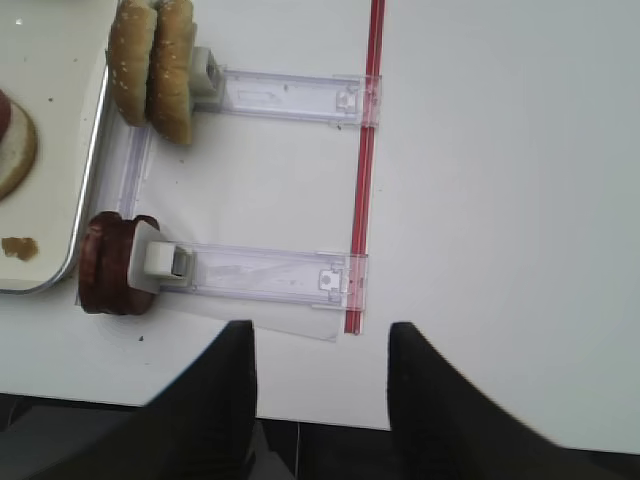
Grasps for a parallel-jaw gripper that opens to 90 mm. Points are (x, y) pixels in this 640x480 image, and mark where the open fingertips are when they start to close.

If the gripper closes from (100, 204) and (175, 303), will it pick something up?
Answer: Yes

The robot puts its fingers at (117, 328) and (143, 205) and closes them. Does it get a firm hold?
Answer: Yes

